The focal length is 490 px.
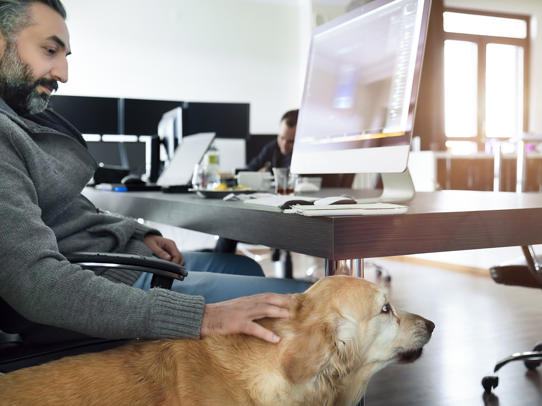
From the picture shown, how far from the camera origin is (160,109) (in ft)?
15.0

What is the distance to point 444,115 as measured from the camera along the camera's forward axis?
313 inches

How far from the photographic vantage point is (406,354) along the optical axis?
3.10 ft

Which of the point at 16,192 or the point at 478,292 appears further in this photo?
the point at 478,292

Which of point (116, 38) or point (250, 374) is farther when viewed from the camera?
point (116, 38)

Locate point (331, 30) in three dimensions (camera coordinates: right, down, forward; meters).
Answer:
(0.19, -0.55, 1.57)

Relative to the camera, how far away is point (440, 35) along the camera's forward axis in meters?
7.51

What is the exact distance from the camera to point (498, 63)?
905 cm

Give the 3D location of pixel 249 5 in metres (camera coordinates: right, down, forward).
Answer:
(-0.30, -2.78, 6.90)

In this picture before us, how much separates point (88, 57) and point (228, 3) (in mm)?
2044

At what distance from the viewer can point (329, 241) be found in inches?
32.4

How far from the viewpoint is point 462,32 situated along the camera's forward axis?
8603 mm

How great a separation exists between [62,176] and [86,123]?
3.54 meters

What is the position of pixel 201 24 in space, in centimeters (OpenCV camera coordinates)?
(-93, -242, 668)

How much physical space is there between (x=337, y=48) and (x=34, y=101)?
34.3 inches

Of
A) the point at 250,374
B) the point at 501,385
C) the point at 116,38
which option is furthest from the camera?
the point at 116,38

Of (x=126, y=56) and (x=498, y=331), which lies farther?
(x=126, y=56)

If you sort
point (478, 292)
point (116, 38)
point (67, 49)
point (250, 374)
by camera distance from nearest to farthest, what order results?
point (250, 374) → point (67, 49) → point (478, 292) → point (116, 38)

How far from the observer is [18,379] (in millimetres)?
779

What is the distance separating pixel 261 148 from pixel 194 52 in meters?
2.44

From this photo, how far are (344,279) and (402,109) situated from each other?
476 millimetres

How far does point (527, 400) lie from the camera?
186 cm

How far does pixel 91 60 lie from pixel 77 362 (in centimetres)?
589
